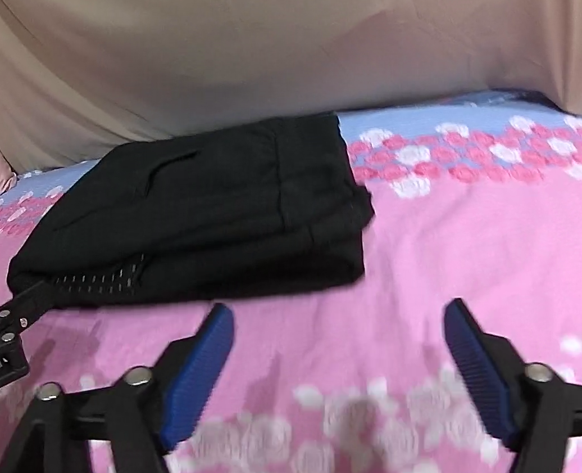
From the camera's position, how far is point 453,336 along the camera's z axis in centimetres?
10.0

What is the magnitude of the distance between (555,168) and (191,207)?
34.8 centimetres

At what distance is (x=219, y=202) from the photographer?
0.204 m

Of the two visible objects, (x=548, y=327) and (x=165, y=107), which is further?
(x=165, y=107)

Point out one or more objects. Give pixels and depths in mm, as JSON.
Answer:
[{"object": "pants", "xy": [205, 212], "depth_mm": 201}]

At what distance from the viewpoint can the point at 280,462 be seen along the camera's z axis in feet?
0.444

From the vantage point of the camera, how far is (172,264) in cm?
20.0

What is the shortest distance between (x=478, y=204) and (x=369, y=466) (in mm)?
222

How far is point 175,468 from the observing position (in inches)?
5.36

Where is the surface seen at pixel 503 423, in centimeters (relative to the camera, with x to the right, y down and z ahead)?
(4.5, 4.3, 5.8)

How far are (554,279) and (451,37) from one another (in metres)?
0.321

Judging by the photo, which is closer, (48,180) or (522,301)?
(522,301)

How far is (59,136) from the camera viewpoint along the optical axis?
497 mm

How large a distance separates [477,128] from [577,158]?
0.132m

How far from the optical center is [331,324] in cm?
19.4

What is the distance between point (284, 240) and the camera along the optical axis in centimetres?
19.3

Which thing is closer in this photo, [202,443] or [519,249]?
[202,443]

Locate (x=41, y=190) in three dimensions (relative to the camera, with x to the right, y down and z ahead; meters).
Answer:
(-0.423, -0.066, 0.466)
